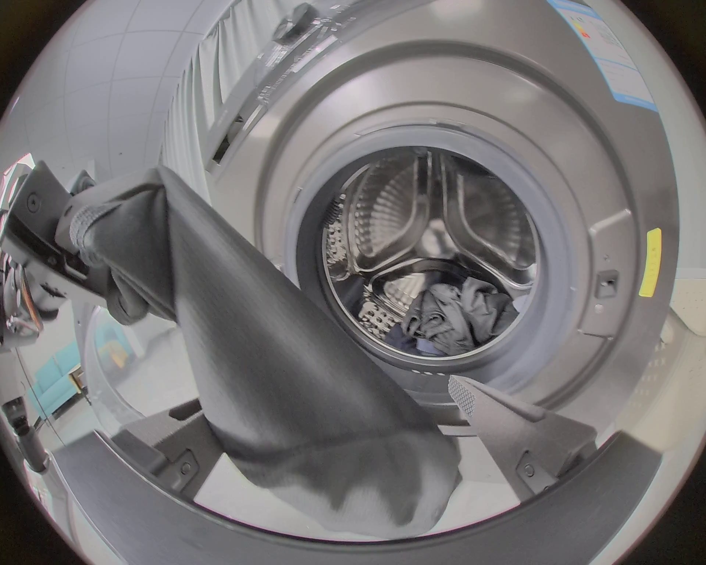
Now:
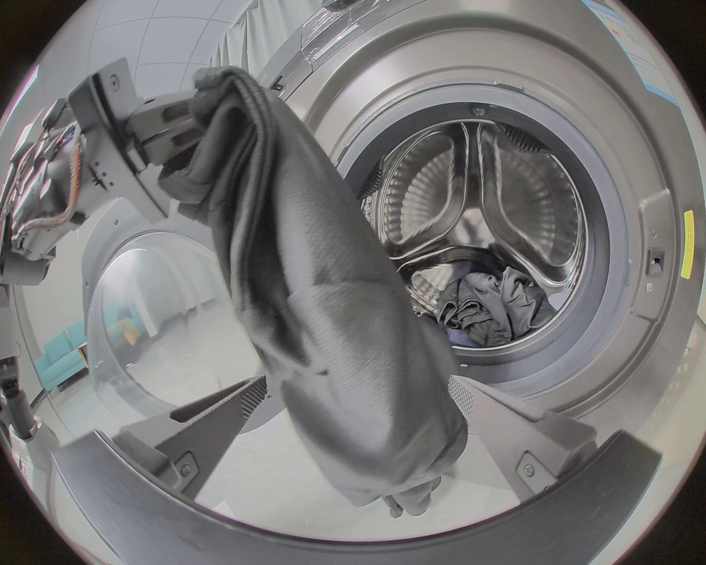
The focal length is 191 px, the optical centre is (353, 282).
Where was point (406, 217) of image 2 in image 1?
[377, 228]
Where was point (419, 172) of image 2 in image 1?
[387, 184]
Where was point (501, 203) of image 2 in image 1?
[464, 216]
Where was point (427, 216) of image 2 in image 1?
[397, 227]
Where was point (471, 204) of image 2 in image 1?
[437, 218]
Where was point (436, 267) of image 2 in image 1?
[408, 276]
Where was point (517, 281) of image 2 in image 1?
[478, 292]
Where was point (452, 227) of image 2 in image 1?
[418, 239]
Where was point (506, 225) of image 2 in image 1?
[470, 236]
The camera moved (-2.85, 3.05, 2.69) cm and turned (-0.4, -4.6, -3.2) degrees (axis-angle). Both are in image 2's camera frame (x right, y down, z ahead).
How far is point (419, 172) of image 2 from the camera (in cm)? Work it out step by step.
Same point in image 1: (387, 184)
Lens distortion: too large to triangulate
Estimated depth ≈ 41.0 cm
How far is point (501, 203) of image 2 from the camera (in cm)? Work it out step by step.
Same point in image 1: (464, 216)
Lens distortion: too large to triangulate
Estimated depth ≈ 31.2 cm
